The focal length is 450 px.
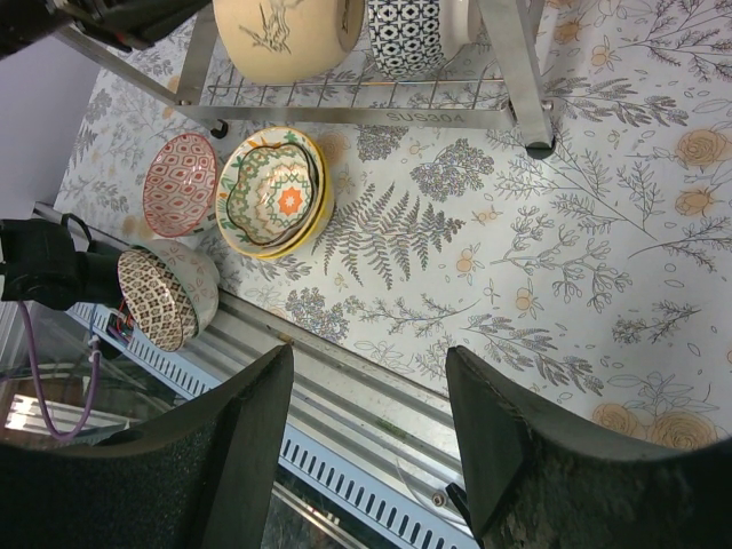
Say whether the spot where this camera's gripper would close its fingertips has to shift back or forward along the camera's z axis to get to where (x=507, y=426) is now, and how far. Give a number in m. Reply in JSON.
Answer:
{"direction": "back", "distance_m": 0.067}

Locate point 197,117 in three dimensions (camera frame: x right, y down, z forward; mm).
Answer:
(-196, -184, 505)

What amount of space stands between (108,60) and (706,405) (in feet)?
1.857

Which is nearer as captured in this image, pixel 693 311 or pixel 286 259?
pixel 693 311

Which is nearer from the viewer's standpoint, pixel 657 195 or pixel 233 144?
pixel 657 195

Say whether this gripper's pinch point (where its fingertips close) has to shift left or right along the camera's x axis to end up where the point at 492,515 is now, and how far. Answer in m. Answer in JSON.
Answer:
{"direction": "right", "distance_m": 0.027}

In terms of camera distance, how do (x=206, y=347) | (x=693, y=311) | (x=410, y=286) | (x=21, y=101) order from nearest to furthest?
(x=693, y=311), (x=410, y=286), (x=206, y=347), (x=21, y=101)

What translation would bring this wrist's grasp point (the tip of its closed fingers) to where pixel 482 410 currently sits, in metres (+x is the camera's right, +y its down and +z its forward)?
(0.026, 0.011, -0.048)

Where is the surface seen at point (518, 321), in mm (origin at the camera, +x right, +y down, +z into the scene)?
(117, 33, 352)

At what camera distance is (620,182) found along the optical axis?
33.2 centimetres

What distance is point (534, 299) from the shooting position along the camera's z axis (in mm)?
349

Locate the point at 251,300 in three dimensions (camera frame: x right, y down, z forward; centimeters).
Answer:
(-12.9, 2.2, 48.6)

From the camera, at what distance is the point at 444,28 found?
1.000 feet

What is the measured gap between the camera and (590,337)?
32.7 cm

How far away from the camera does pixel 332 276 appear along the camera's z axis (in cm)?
44.1

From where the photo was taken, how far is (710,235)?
301mm

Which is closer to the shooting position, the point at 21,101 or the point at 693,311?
the point at 693,311

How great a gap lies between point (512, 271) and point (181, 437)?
1.077 ft

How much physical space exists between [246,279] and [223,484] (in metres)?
0.427

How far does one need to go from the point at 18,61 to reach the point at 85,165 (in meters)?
0.176

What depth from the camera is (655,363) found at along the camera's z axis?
1.002 feet

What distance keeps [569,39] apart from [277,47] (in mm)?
242

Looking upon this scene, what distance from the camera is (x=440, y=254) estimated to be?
0.391 meters

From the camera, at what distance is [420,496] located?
1.207 feet

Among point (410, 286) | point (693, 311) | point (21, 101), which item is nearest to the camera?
point (693, 311)

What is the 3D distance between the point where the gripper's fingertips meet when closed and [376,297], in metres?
0.265

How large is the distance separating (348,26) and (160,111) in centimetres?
42.7
